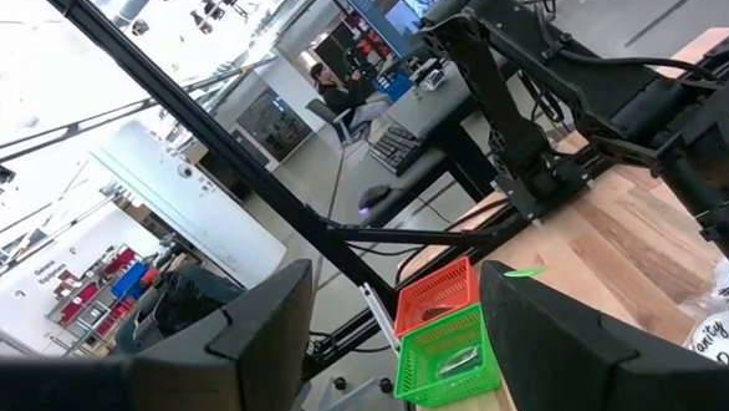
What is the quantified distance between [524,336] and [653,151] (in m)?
0.32

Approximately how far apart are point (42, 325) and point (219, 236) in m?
2.04

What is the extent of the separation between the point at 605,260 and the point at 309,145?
15.749 ft

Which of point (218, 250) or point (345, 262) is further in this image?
point (218, 250)

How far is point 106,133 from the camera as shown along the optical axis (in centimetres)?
403.6

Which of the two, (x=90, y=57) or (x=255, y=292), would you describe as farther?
(x=90, y=57)

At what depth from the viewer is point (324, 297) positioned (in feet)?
10.96

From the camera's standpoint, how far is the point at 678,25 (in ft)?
8.21

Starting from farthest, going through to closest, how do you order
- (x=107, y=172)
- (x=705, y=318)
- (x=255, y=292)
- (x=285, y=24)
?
1. (x=285, y=24)
2. (x=107, y=172)
3. (x=705, y=318)
4. (x=255, y=292)

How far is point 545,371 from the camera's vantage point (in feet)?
0.25

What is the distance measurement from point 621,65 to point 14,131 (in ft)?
15.90

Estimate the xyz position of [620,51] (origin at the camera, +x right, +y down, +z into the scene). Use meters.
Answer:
(1.737, -1.044, 2.753)

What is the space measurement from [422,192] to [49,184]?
4846mm

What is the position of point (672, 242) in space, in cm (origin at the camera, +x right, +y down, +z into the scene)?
(38.5, 4.6, 50.7)

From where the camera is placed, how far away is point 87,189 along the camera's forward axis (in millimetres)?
4619

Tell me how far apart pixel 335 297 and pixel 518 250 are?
8.561 ft

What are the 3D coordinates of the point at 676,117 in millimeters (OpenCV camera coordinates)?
(255, -72, 333)

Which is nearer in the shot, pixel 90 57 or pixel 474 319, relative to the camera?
pixel 474 319

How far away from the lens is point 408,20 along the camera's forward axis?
120.9 cm

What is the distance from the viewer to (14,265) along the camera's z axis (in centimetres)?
414.8

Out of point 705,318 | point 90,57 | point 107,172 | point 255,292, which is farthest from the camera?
point 107,172

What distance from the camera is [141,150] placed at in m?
4.17

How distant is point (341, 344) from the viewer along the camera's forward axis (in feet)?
2.86
